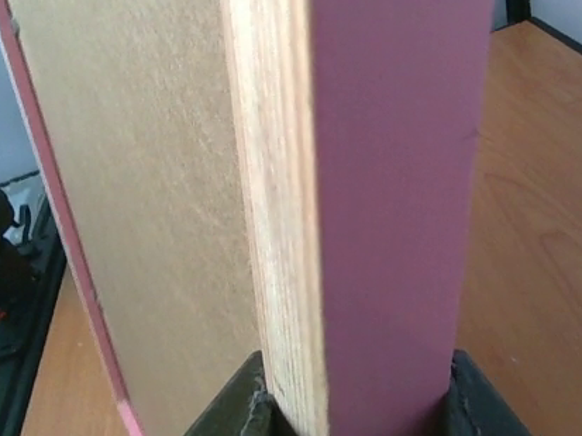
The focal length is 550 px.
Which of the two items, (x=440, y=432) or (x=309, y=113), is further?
(x=440, y=432)

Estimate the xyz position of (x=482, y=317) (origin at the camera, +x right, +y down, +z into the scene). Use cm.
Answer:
(15.6, 8.1, 43.9)

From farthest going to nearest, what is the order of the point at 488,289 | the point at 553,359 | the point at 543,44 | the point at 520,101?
the point at 543,44, the point at 520,101, the point at 488,289, the point at 553,359

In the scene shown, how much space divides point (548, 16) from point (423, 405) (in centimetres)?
85.5

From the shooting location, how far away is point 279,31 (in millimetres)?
49

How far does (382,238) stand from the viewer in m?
0.058

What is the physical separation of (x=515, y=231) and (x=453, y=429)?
0.465m

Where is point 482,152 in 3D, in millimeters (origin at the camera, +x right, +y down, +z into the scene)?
(213, -73, 593)

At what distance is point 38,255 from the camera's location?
71.9cm

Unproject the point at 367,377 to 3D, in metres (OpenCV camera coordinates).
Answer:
(0.009, 0.019, 0.065)

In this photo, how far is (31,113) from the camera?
28.0cm

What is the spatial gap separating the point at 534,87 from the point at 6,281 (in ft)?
2.140

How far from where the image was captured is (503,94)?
66.1cm

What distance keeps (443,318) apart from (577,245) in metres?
0.453

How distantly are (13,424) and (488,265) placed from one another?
0.448 metres

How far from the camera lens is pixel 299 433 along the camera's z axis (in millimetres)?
66

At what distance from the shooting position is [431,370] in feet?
0.229

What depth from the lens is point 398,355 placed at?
66 mm

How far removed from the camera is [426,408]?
0.238ft

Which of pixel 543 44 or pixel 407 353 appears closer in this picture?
pixel 407 353

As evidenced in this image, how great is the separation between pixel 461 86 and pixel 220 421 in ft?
0.160

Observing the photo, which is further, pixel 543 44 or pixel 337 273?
pixel 543 44

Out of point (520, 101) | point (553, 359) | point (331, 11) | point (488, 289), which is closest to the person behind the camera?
point (331, 11)
